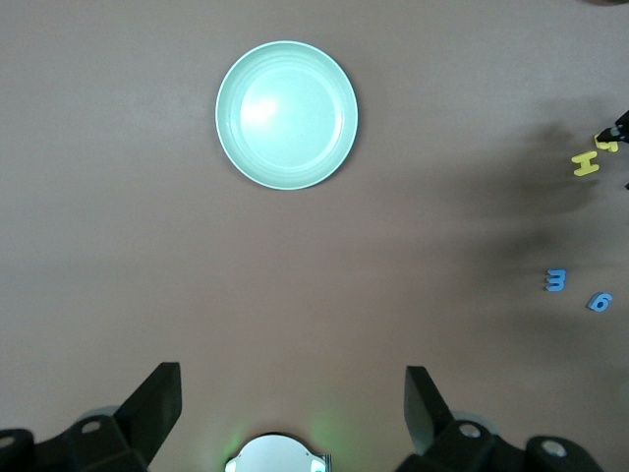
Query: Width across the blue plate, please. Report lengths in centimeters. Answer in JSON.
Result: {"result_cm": 19.9}
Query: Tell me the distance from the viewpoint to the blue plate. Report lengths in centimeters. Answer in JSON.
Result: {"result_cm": 54.8}
